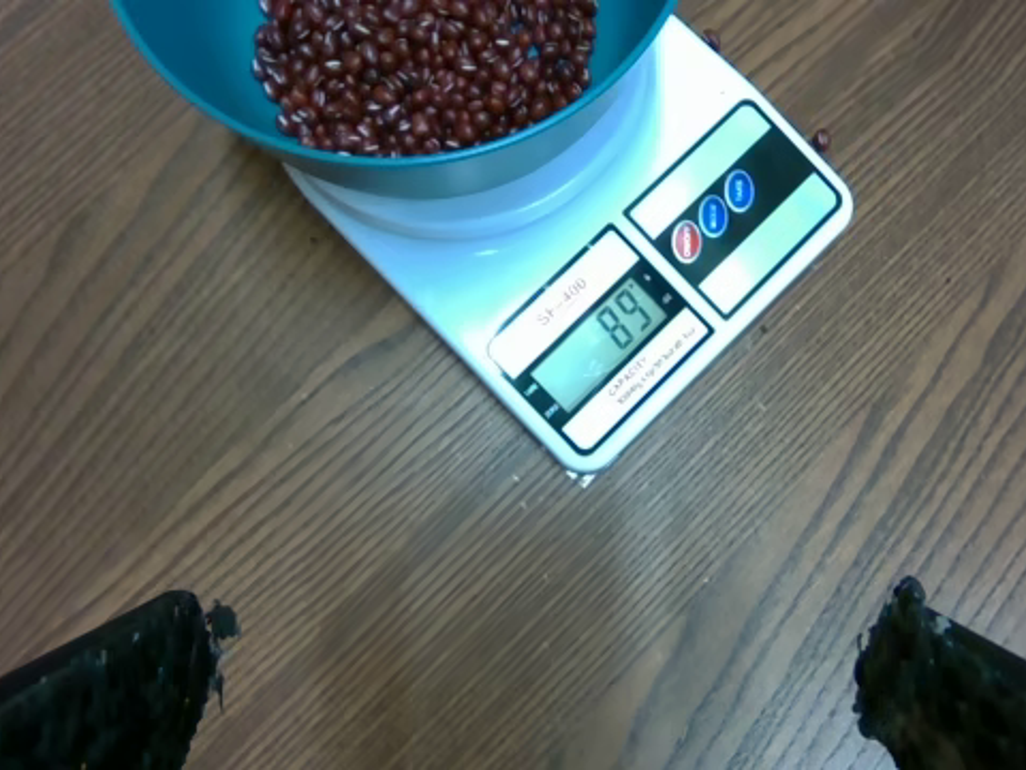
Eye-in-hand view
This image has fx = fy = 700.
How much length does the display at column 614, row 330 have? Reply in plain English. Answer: Estimated 5.1 centimetres.
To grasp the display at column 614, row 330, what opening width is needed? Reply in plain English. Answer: It measures about 2.1 centimetres.
